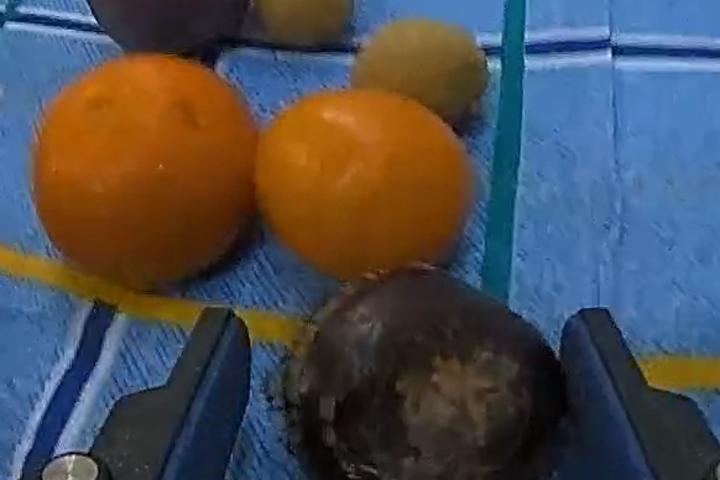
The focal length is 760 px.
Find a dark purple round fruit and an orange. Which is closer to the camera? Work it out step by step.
Dark purple round fruit: at (422, 398), depth ≈ 9.8 cm
Orange: at (146, 146), depth ≈ 13.1 cm
Comparison: 9.8 < 13.1
Answer: dark purple round fruit
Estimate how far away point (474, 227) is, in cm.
14.9
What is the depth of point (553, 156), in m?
0.157
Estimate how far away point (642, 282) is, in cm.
13.4
